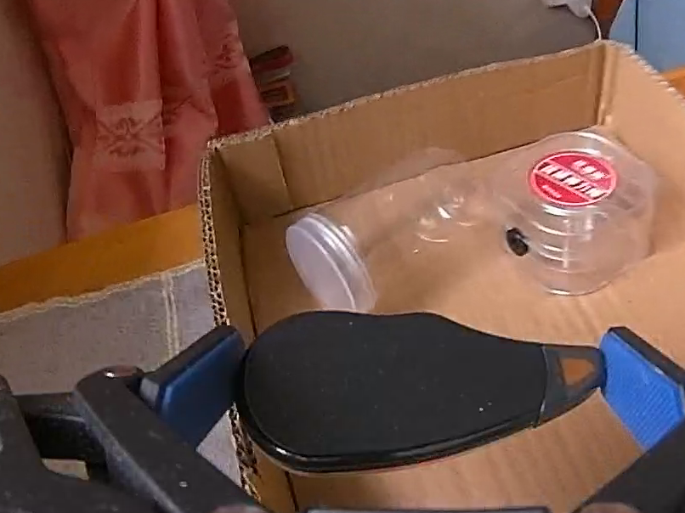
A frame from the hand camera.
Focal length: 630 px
Which is further into the scene, the pale round lid or the cardboard box?
the cardboard box
How much distance separates the camera from the red label?
30.1 cm
Determine the physical width of the red label.
4.3 cm
